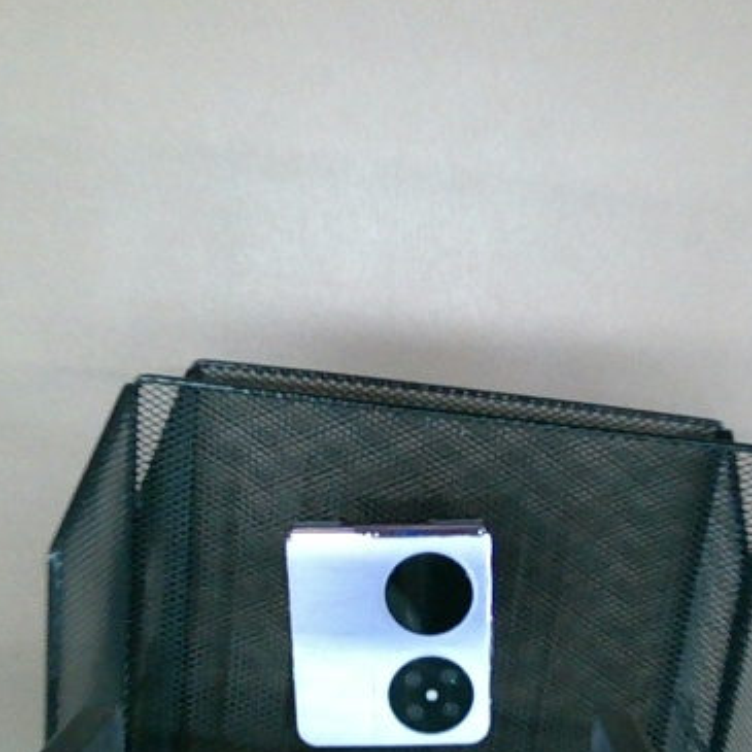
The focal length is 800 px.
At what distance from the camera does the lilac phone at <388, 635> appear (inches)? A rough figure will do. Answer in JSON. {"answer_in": 12}
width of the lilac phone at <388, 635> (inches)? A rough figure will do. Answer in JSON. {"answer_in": 3}
